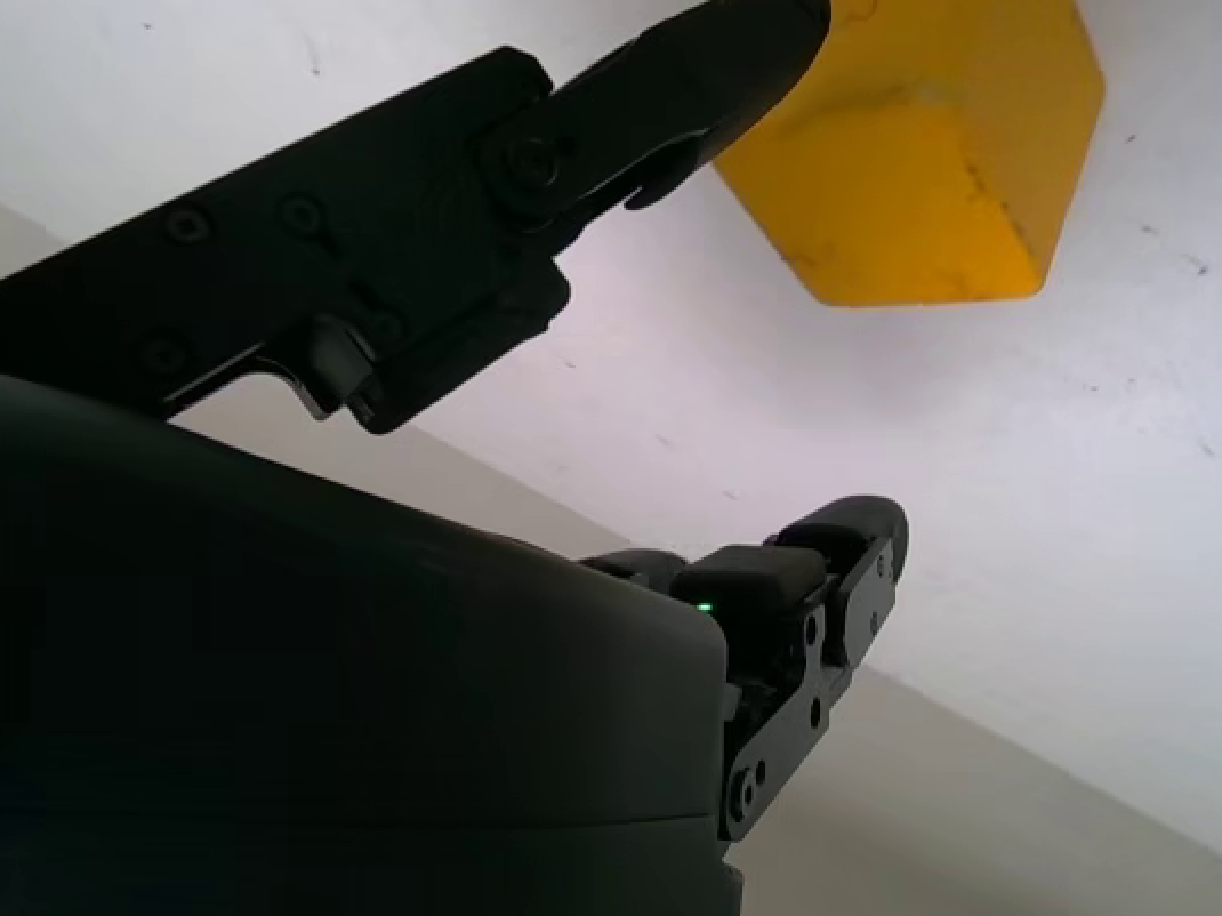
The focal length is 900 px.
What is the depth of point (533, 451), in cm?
57.4
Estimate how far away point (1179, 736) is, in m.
0.482
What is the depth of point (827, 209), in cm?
15.6
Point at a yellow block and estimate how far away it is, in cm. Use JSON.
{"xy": [912, 177], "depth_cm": 14.0}
